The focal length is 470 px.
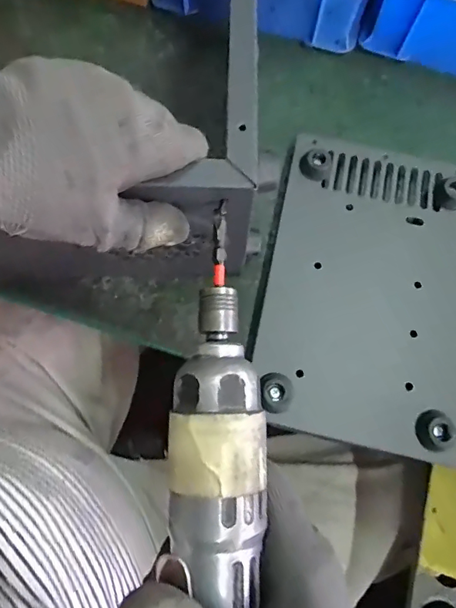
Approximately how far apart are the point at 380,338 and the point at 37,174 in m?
0.26

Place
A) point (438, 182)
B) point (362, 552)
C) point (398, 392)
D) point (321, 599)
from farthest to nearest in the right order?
point (362, 552) → point (438, 182) → point (398, 392) → point (321, 599)

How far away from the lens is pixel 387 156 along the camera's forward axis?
1.224ft

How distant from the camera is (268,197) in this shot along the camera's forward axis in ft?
1.24

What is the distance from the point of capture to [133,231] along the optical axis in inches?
8.55

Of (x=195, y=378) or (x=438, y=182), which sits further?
(x=438, y=182)

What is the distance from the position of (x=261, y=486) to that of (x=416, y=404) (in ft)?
0.57

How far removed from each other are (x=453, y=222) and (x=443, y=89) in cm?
14.1

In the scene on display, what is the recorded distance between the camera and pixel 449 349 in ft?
1.14

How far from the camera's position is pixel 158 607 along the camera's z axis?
0.565 feet

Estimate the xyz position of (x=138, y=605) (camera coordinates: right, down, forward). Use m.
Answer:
(-0.030, 0.099, 0.173)

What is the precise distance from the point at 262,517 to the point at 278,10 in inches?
15.24

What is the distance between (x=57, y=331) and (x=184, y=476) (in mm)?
327

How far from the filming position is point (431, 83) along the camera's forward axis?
407 millimetres

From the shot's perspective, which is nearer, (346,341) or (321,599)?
(321,599)

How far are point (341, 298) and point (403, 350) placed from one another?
2.19 inches

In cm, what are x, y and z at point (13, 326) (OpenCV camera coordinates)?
(-21.7, 2.0, 48.3)

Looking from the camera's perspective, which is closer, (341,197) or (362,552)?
(341,197)

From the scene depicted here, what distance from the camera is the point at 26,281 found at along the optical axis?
1.188 ft

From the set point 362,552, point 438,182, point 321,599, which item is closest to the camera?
point 321,599

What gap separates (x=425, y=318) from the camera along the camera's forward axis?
0.35m

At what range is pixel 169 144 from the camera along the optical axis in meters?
0.20

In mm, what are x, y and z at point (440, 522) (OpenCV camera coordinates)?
(173, 174, 410)
